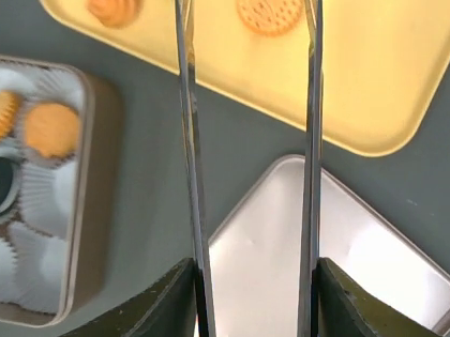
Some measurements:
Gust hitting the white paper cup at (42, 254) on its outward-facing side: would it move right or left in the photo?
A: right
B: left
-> A
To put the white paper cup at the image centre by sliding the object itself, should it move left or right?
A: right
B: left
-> A
